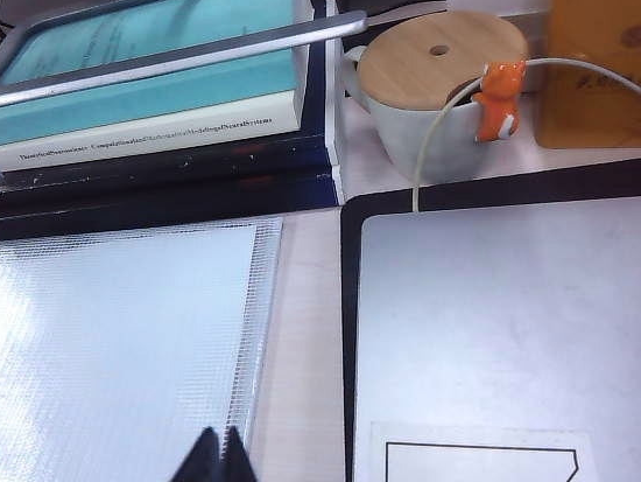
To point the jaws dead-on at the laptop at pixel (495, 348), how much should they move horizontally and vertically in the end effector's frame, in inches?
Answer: right by 4.4 inches, down by 4.0 inches
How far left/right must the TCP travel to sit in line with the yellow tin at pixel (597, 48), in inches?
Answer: right by 7.5 inches
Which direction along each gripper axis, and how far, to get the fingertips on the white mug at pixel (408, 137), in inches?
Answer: right by 3.5 inches, down by 1.8 inches, forward by 10.2 inches
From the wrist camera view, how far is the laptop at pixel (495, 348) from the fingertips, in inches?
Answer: approximately 7.8 inches
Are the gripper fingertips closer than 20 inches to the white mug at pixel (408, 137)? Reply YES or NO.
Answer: YES
